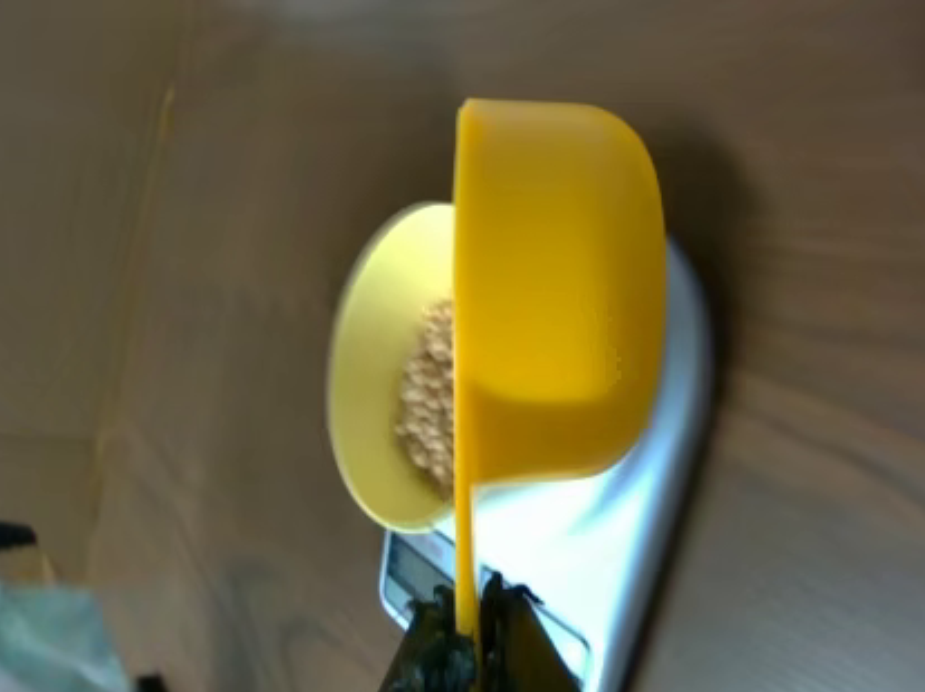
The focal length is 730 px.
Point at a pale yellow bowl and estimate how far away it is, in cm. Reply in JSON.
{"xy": [398, 282], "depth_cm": 30.0}
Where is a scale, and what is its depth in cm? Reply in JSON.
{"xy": [573, 534], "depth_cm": 27.4}
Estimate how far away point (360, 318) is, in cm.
31.0
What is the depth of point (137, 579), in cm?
80.5
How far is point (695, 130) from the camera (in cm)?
28.1
